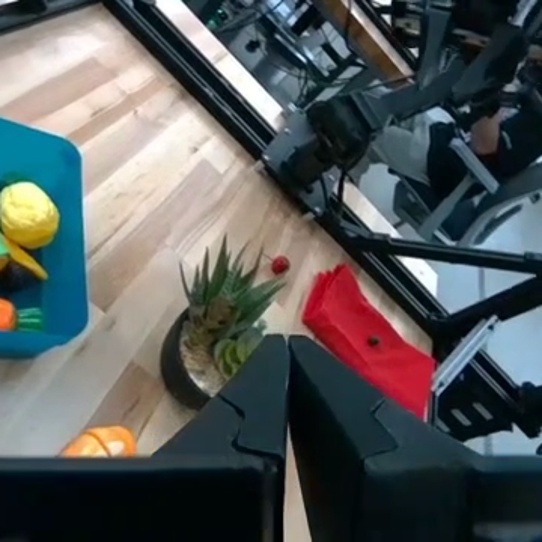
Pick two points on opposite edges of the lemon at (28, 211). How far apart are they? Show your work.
Physical size ~ 5.5 cm
Endpoints: (28, 182), (28, 249)
Apparent size = 249 - 182 = 67 px
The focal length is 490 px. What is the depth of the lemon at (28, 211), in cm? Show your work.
Depth = focal length * physical size / apparent size = 490 * 5.5 / 67 = 40.2 cm
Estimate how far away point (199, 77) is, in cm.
71.8
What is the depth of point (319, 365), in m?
0.088
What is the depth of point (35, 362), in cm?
38.6
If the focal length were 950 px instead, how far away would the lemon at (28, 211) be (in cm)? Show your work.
Depth = focal length * physical size / apparent size = 950 * 5.5 / 67 = 78.0 cm
